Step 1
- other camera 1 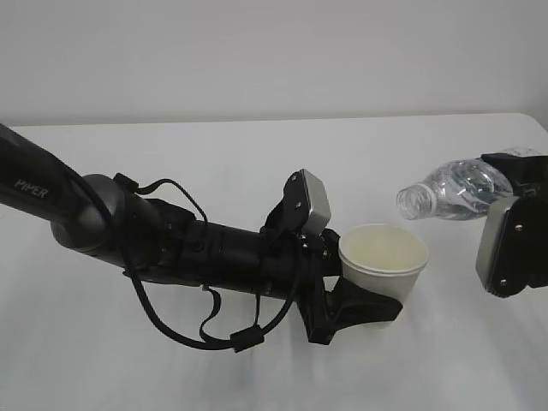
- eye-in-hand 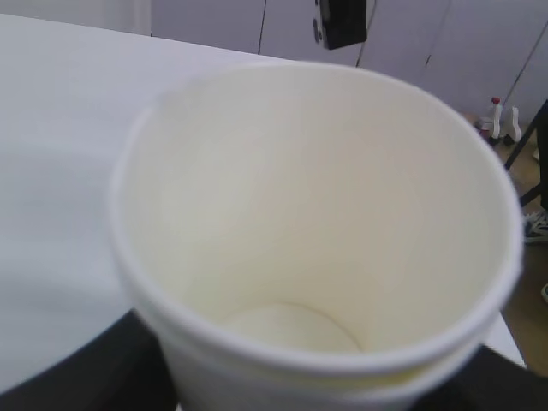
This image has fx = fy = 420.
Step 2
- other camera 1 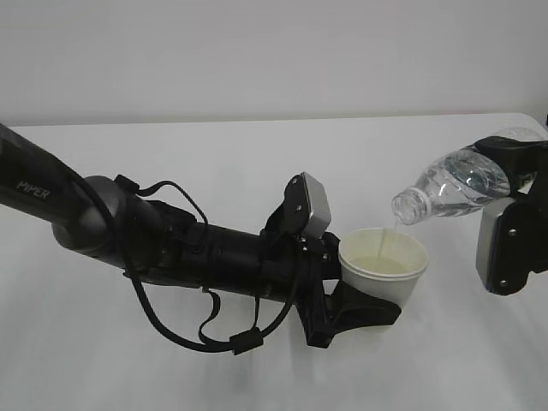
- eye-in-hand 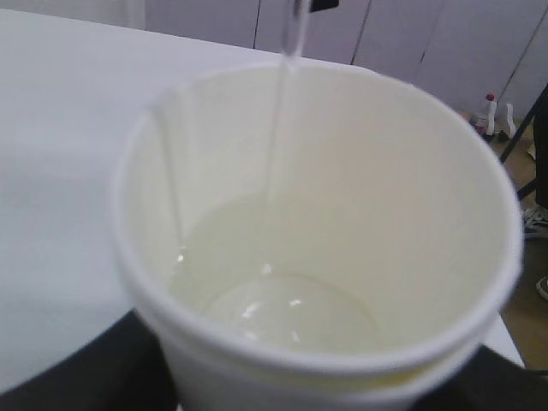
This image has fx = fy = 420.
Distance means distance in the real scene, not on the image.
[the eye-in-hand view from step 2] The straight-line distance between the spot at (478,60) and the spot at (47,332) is 1.6 m.
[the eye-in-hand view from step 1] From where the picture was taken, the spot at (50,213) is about 0.2 m away.
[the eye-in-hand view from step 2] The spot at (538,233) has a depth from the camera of 1.2 m.
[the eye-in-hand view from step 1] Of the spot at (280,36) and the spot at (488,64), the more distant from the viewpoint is the spot at (488,64).
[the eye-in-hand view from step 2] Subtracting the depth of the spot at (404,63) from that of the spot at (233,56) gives -1.0 m.
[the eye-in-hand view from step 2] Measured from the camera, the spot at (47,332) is 0.2 m away.
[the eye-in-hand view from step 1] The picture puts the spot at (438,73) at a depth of 1.5 m.
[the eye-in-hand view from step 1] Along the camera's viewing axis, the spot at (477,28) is 1.4 m out.
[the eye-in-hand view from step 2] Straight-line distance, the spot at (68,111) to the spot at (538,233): 1.3 m.
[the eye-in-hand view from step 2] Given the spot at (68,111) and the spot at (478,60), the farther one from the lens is the spot at (478,60).
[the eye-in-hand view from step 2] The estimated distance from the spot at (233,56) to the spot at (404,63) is 1.2 m.
